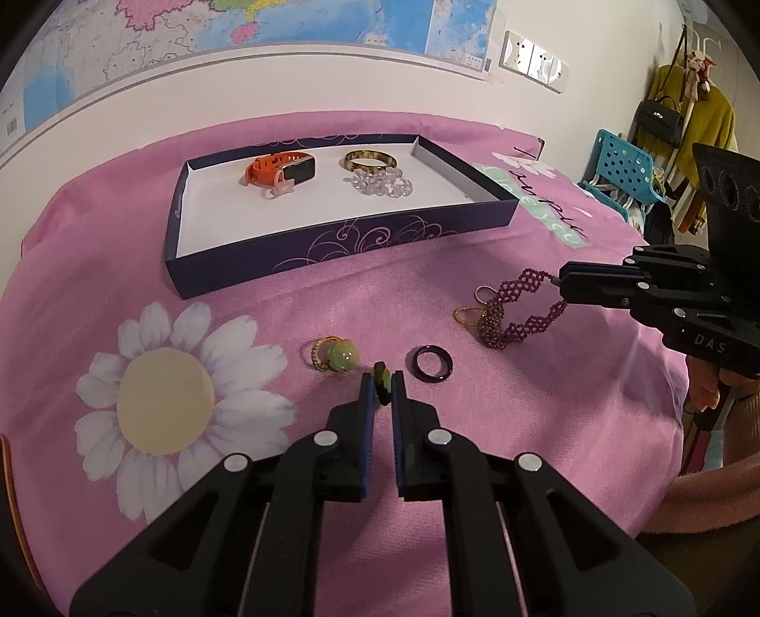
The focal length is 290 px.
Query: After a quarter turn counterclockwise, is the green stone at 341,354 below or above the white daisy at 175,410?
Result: above
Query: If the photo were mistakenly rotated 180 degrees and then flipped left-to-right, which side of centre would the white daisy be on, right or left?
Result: left
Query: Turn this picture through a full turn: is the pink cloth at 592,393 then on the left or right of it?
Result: right
